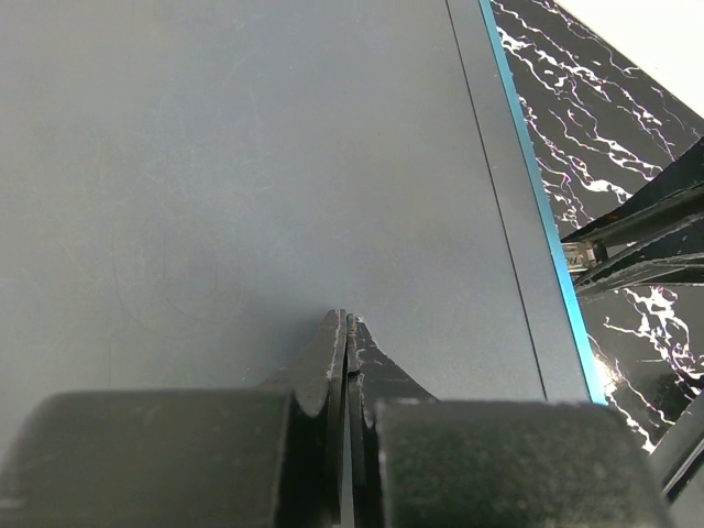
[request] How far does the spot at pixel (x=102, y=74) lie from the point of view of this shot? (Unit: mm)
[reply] 192
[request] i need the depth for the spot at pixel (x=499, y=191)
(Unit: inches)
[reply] 6.8
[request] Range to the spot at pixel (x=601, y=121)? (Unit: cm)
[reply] 55.0
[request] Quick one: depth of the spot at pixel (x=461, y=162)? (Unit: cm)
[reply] 17.7
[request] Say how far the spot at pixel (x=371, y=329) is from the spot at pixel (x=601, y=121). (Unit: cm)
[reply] 54.8
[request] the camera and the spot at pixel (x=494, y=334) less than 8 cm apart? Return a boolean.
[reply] false
